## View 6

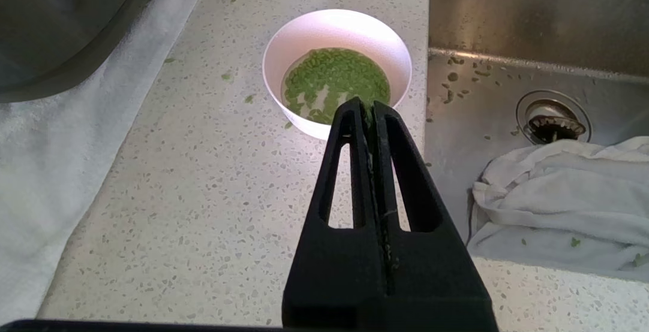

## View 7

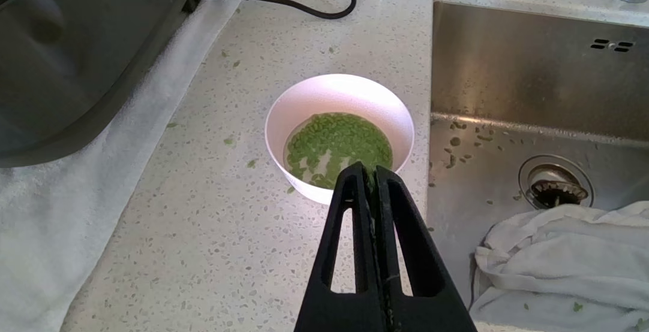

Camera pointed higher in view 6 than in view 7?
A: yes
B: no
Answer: B
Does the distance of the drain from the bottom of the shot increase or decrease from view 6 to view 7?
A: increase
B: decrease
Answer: B
